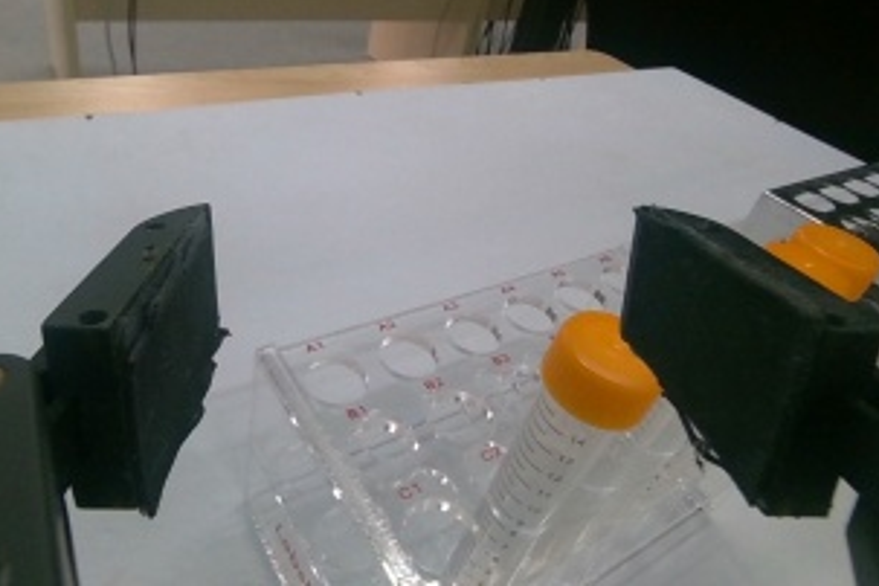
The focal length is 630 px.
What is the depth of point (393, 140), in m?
0.438
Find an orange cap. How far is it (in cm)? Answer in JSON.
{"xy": [599, 375], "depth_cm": 10.6}
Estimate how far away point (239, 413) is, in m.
0.238
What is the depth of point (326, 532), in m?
0.169
